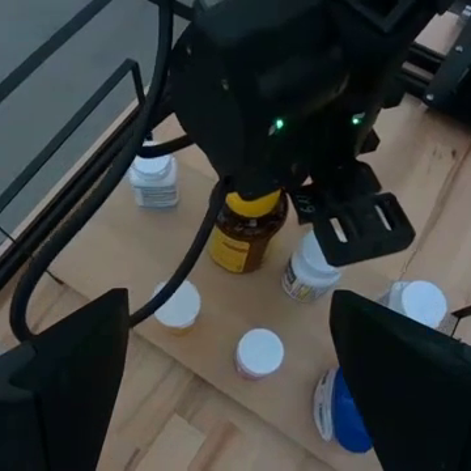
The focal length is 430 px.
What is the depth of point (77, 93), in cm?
169.1
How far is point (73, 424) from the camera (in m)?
0.069
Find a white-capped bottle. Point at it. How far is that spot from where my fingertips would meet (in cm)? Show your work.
Where the fingertips would meet: at (238, 313), depth ≈ 11.0 cm
White-capped bottle: at (153, 172), depth ≈ 42.3 cm
Forward = object depth - fingertip depth = 42.3 - 11.0 = 31.3 cm
Right of the fingertips ≈ -5.6 cm
Down from the fingertips ≈ -8.6 cm
Total distance = √(forward² + right² + down²) = √(31.3² + (-5.6)² + (-8.6)²) = 32.9 cm
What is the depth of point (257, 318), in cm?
44.6
